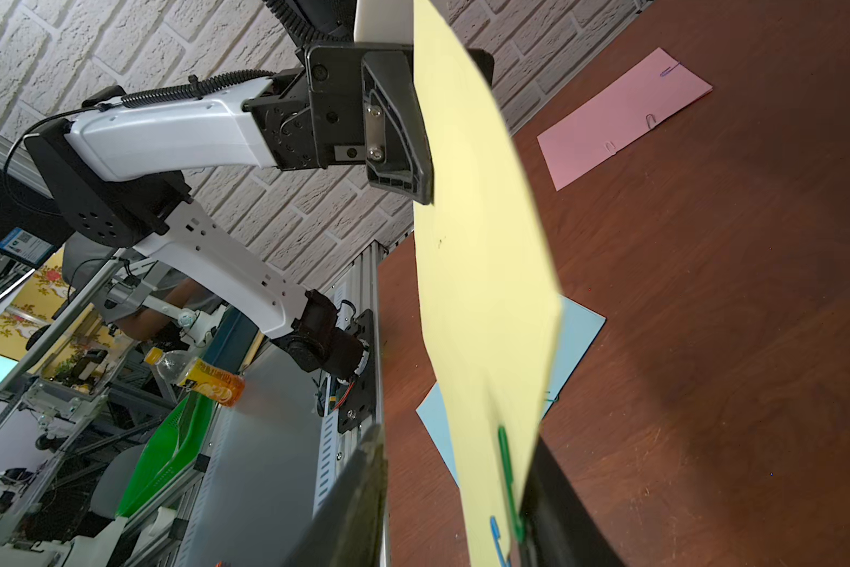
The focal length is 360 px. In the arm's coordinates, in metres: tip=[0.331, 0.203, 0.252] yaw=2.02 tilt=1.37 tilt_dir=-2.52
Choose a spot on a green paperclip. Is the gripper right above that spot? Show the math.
Green paperclip: at (508, 475)
Going straight down, the gripper lands: below the image
Gap right in the image ≈ 0.020 m
Gap up in the image ≈ -0.013 m (as if seen from straight overhead; perspective puts the point's pixel above the landing spot)
Image right, in the arm's axes = (cos(yaw), sin(yaw)) = (cos(2.02), sin(2.02)) = (-0.434, 0.901)
Image up, in the arm's axes = (-sin(yaw), cos(yaw)) = (-0.901, -0.434)
Move = gap right · image right + gap up · image up = 0.020 · (-0.434, 0.901) + (-0.013) · (-0.901, -0.434) = (0.003, 0.024) m
New position = tip + move = (0.331, 0.203) + (0.003, 0.024) = (0.334, 0.227) m
Length of the move = √(0.003² + 0.024²) = 0.024 m
Lined up (within 0.02 m)? 0.024 ≥ 0.02, so no
